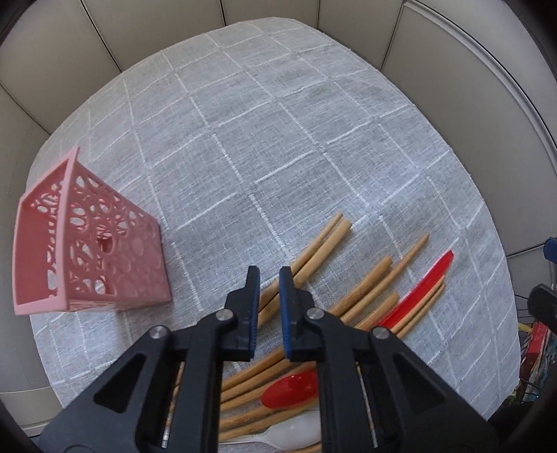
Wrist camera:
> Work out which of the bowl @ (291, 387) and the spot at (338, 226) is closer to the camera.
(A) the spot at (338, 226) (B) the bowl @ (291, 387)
(B) the bowl @ (291, 387)
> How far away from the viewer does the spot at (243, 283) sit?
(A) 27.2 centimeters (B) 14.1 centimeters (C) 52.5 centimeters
(B) 14.1 centimeters
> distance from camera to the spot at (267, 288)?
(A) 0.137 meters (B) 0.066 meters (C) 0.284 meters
(A) 0.137 meters
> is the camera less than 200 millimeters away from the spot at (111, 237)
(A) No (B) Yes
(B) Yes
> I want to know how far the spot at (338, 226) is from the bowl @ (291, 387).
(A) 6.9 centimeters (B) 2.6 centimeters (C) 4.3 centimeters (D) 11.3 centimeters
(D) 11.3 centimeters
